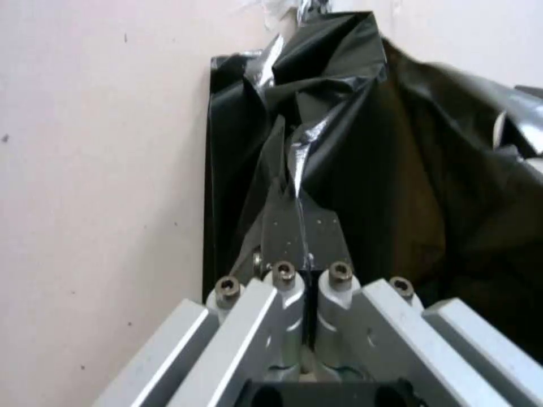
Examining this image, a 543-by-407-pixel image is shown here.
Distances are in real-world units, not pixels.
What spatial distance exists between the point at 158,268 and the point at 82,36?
230 millimetres

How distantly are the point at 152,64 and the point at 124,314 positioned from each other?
0.258 metres

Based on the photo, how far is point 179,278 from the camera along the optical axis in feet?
1.315

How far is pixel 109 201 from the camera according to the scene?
34.8cm

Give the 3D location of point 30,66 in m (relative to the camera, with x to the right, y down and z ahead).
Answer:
(-0.260, -0.113, 0.295)

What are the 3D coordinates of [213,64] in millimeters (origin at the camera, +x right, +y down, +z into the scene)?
(-72, -134, 346)

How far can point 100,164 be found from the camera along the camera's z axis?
1.102 ft

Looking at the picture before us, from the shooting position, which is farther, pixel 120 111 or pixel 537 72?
pixel 537 72

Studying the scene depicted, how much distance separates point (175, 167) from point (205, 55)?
11.4 cm

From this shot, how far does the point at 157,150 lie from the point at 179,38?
0.350 ft

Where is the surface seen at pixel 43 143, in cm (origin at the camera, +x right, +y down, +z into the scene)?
(-26.1, -5.4, 31.3)

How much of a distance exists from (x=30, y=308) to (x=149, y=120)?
0.236 metres

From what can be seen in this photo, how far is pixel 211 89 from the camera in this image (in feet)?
1.142

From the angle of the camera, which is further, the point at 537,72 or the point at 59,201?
the point at 537,72

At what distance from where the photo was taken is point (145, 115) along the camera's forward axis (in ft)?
1.112

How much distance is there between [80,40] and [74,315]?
0.859ft

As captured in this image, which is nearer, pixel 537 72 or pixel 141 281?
pixel 141 281

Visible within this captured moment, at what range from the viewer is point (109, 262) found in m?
0.365

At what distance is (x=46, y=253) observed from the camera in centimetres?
33.8

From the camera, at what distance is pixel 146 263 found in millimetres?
381

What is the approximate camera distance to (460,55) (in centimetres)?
46.8
